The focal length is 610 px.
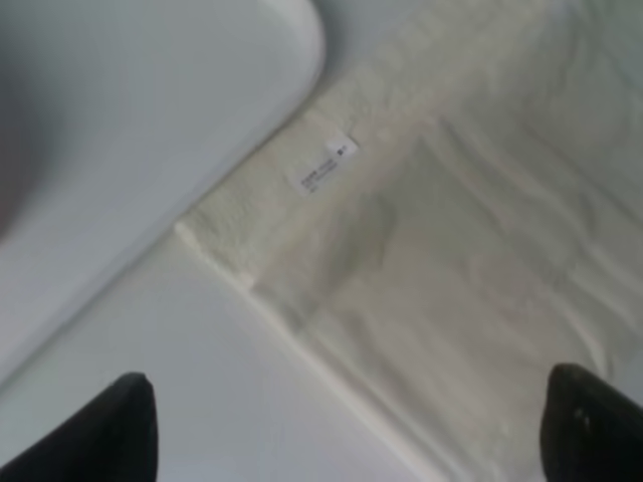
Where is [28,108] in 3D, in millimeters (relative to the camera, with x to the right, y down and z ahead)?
(-103, -46, 218)

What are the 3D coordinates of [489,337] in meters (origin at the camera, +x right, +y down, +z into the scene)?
(0.059, 0.035, 0.216)

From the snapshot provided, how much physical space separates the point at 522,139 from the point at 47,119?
0.17m

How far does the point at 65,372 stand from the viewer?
199 millimetres

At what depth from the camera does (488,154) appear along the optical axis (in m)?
0.23

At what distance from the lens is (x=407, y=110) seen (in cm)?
23.1

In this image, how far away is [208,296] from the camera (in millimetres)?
209

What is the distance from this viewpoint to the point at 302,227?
0.22 metres

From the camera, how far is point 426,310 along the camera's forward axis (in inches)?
8.48

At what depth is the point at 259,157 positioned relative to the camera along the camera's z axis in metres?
0.22

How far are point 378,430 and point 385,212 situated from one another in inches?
2.98

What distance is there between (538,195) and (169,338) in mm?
142

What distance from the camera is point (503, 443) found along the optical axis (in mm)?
208

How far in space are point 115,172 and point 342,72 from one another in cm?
9.1

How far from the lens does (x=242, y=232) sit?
215 mm

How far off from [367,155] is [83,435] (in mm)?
162

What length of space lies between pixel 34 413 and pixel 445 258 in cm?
14.6

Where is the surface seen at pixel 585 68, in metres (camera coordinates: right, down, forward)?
(0.105, -0.067, 0.244)
